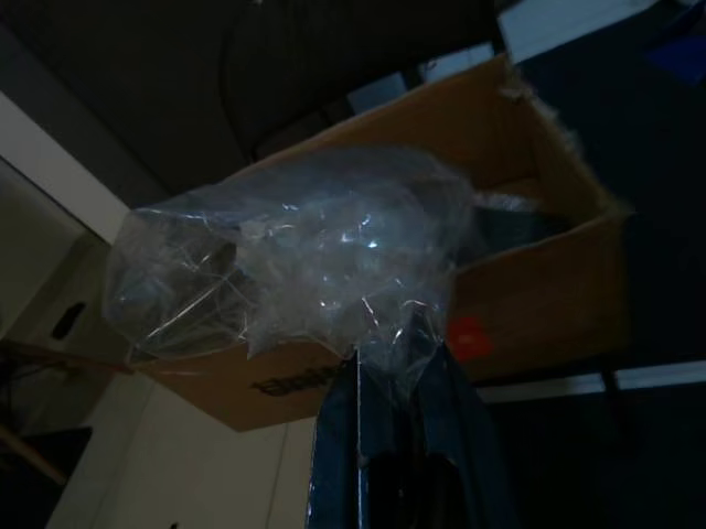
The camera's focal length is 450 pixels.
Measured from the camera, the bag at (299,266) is 4.2 inches away.
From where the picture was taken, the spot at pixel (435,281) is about 3.7 inches away.
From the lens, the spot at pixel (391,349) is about 3.5 inches away.
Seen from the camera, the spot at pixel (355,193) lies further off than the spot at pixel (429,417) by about 1.7 inches.
